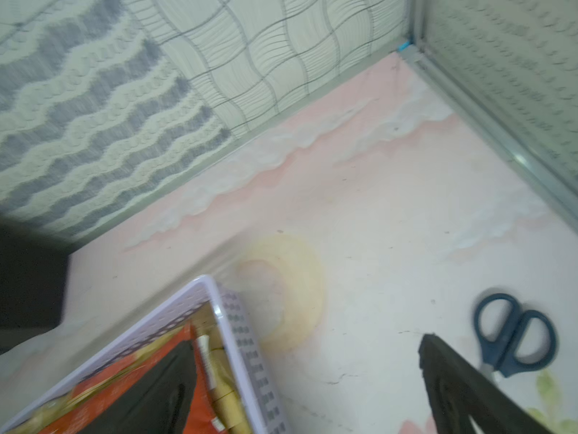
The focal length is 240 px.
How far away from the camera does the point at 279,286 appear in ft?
1.14

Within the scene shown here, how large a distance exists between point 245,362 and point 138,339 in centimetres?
16.1

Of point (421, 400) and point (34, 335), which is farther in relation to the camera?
point (34, 335)

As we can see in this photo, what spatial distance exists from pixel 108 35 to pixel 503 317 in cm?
55.3

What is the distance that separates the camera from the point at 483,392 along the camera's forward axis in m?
0.06

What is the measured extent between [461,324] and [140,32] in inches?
20.04

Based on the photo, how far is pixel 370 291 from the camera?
300 mm

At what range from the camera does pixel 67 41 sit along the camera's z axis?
30.9 centimetres

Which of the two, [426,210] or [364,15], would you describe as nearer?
[426,210]

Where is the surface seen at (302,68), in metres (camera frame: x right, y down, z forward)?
(0.026, -0.248, 0.430)

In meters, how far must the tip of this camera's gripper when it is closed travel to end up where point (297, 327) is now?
0.24

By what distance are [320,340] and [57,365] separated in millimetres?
459

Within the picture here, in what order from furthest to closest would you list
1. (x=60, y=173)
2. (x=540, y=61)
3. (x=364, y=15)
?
(x=60, y=173)
(x=364, y=15)
(x=540, y=61)

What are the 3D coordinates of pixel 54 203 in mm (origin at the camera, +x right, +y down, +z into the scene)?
(-429, -24, 478)

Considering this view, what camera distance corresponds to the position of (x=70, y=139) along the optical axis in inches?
15.70

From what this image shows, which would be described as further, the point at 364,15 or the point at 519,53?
the point at 364,15

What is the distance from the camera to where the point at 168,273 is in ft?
1.39

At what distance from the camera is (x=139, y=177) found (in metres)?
0.50

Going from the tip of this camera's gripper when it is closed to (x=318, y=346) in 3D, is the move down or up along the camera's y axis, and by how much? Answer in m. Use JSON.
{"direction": "down", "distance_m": 0.100}

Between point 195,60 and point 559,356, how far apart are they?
547 mm

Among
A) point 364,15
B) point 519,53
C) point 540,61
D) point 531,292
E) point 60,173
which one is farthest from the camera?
point 60,173

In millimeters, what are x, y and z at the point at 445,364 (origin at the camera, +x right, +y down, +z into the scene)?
(51, 45, 76)

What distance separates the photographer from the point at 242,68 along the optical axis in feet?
1.30

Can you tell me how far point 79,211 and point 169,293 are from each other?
27.2 cm

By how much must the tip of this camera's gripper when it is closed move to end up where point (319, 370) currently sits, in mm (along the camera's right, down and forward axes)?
(30, 123, 197)

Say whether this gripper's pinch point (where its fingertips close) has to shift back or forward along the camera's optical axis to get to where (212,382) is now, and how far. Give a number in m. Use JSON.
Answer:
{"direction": "forward", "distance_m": 0.155}

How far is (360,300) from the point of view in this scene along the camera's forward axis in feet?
0.98
